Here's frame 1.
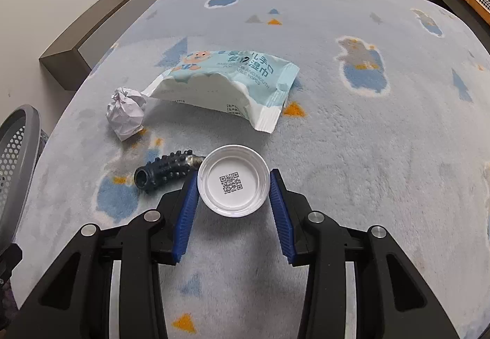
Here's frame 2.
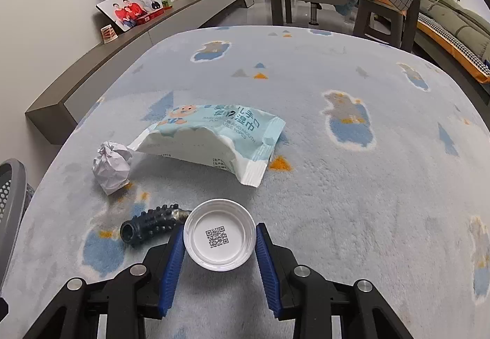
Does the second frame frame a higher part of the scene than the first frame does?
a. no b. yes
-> b
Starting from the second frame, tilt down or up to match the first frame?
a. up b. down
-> b
